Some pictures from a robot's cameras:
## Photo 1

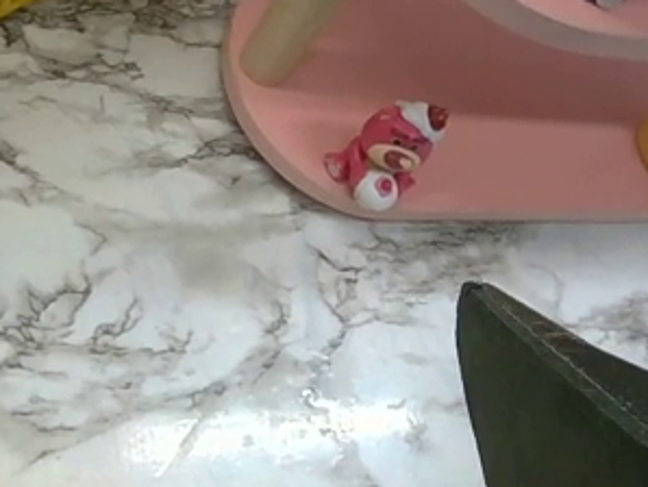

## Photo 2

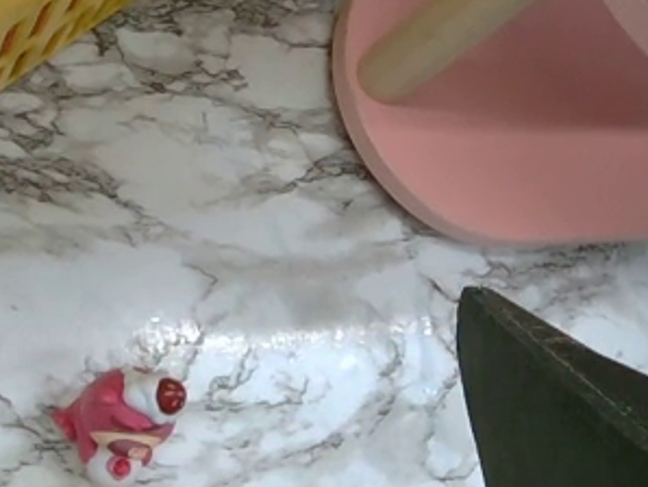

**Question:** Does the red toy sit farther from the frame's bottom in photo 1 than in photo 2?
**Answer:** yes

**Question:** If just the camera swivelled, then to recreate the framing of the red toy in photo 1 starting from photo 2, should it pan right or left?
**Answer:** left

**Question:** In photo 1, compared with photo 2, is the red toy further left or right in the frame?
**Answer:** right

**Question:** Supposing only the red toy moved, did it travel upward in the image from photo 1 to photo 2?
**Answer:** no

